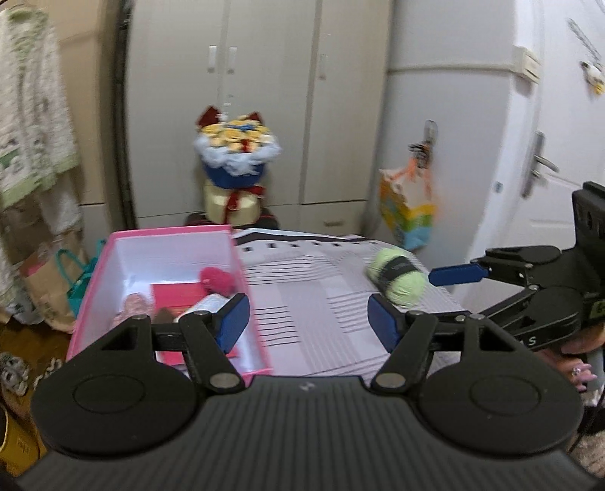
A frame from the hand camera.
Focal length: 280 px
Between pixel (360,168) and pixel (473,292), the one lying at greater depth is pixel (360,168).
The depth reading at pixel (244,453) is 3.8cm.
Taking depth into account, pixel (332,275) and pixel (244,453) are 50.4cm apart.
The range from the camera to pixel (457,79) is 73.6cm.
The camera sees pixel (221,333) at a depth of 10.2cm.
